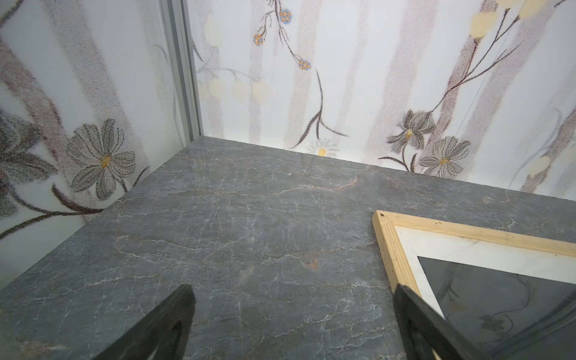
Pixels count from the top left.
Estimate depth: the wooden strip @ (399, 271). Report lengths in centimetres. Leave out the unit.
22.5
Looking down from my wrist, is the wooden strip @ (399, 271) off to my left?
no
